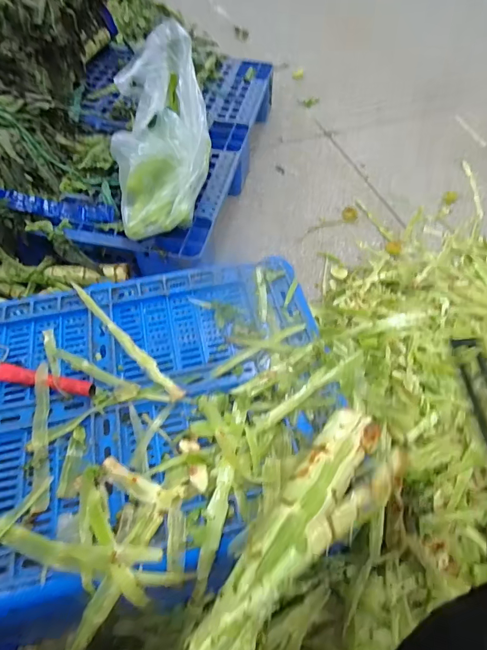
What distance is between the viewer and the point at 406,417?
0.65m

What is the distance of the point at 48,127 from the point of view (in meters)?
1.09

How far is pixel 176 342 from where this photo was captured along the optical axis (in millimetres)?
567

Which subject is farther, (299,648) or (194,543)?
(299,648)

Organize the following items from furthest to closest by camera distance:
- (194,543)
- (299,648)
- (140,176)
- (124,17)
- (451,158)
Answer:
(124,17)
(451,158)
(140,176)
(299,648)
(194,543)

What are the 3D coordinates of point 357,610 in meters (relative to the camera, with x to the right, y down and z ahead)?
(0.166, 0.415, 0.599)

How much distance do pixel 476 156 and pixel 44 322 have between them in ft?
5.01

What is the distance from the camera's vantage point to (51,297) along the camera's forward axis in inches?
23.10

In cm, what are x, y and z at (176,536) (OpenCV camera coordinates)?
(-6.8, 21.6, 42.0)

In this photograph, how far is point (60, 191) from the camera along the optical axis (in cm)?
105.5

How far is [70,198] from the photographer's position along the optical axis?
1.04 metres

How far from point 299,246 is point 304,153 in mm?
432

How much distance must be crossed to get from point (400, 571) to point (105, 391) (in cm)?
51.1

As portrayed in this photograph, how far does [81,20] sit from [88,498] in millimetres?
1400

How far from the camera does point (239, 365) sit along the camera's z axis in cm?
53.6

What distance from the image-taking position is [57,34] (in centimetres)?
117.9

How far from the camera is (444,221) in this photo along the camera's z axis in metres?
1.23

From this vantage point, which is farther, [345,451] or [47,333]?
[47,333]

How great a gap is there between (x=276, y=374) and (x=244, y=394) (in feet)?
0.16

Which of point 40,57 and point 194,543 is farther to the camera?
point 40,57

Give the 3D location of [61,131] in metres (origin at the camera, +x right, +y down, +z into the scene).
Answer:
(-0.499, -0.530, 1.124)

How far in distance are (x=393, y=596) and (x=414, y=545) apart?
82mm

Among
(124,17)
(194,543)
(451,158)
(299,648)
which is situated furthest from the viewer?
(124,17)
